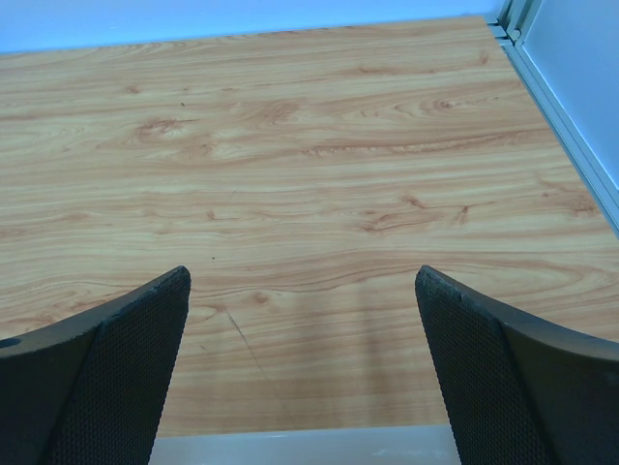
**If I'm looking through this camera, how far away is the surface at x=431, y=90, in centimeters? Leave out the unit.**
36.7

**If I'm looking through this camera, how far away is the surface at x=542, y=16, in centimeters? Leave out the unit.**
42.7

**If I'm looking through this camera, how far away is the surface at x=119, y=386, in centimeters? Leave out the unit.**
9.5

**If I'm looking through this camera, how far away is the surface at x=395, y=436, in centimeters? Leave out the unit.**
20.7

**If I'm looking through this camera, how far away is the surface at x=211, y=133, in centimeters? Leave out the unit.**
34.8

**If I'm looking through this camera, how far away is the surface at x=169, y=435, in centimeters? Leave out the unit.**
21.1

